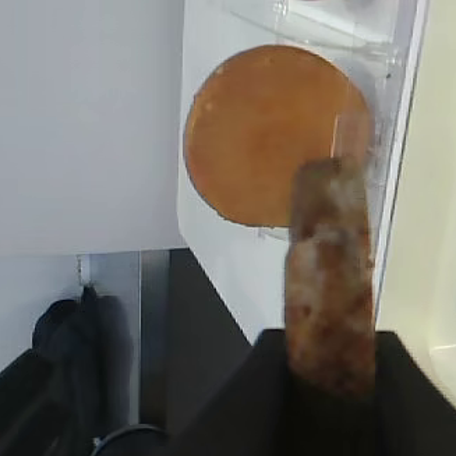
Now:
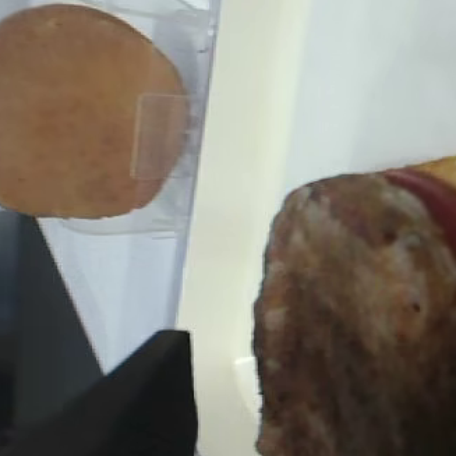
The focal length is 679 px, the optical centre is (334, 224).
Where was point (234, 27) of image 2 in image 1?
[433, 47]
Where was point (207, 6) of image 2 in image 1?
[390, 39]
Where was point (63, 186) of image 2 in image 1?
[270, 198]
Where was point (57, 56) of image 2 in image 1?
[270, 87]
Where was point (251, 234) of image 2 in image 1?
[442, 229]
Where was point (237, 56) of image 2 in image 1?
[434, 71]
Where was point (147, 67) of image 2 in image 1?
[339, 93]
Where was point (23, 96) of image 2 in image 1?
[243, 122]
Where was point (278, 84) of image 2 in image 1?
out of view
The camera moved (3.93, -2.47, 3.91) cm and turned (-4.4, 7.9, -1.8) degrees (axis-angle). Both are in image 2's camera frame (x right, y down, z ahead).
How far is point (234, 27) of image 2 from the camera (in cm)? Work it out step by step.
Same point in image 1: (433, 47)
Lens distortion: small
Corrected for the turn = (433, 47) rotated by (4.4, -7.9, 1.8) degrees = (346, -6)
Parallax in x = 346 - 234 = 112 px
Pixels from centre = 346 - 334 = 12 px
Depth = (focal length * move right - pixels from centre * move ahead) / parallax = (679 * 3.93 - 12 * 3.91) / 112 = (2668.47 - 46.92) / 112 = 2621.55 / 112 = 23.4 cm
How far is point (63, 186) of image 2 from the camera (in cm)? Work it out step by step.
Same point in image 1: (270, 198)
Lens distortion: small
Corrected for the turn = (270, 198) rotated by (4.4, -7.9, 1.8) degrees = (175, 141)
Parallax in x = 175 - 63 = 112 px
Pixels from centre = 175 - 334 = -159 px
Depth = (focal length * move right - pixels from centre * move ahead) / parallax = (679 * 3.93 - (-159) * 3.91) / 112 = (2668.47 - (-621.69)) / 112 = 3290.16 / 112 = 29.4 cm
